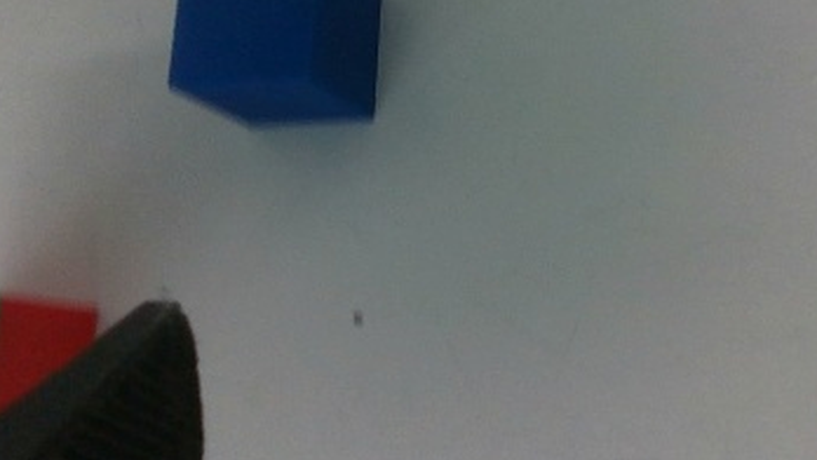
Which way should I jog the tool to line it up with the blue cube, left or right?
Left.
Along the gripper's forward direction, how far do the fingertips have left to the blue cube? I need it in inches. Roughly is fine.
9 inches.
